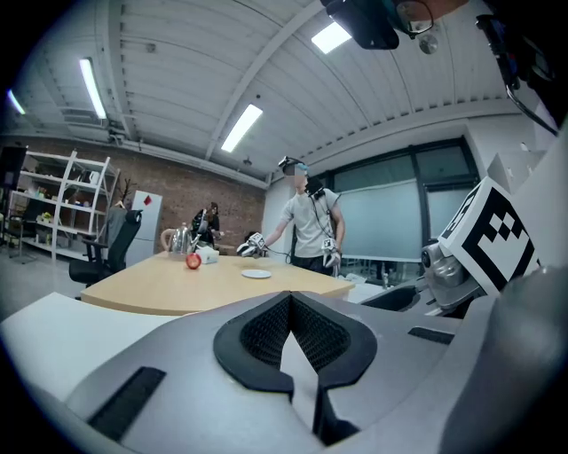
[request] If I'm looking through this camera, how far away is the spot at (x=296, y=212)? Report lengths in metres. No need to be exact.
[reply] 1.16
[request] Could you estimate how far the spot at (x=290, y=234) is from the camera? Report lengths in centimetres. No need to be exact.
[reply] 314
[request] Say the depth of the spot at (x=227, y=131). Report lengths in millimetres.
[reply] 2111
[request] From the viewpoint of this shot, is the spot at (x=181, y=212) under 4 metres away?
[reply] Yes
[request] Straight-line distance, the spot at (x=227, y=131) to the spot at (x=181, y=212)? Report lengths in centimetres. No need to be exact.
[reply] 198
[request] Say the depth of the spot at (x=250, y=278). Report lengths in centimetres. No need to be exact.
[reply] 57
